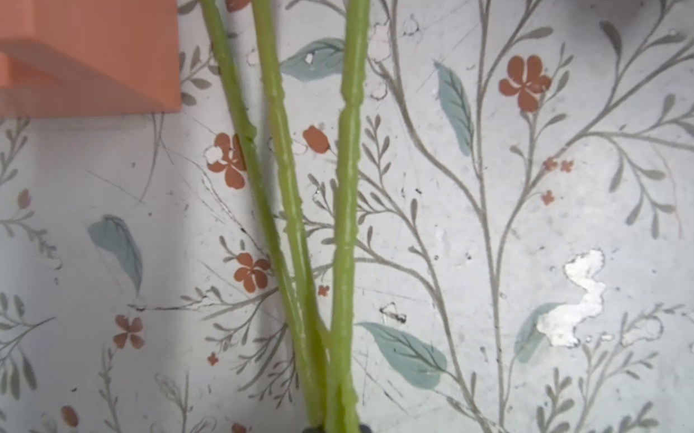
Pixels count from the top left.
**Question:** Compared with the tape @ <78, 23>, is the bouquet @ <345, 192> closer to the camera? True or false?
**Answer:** False.

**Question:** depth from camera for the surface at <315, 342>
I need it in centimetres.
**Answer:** About 12.2 centimetres.

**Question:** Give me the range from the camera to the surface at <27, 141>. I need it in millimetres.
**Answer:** About 131 millimetres.

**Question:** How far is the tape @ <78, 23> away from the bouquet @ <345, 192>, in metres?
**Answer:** About 0.077 metres.

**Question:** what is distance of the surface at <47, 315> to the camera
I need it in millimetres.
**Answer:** About 132 millimetres.

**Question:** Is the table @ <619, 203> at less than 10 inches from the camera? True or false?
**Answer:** True.

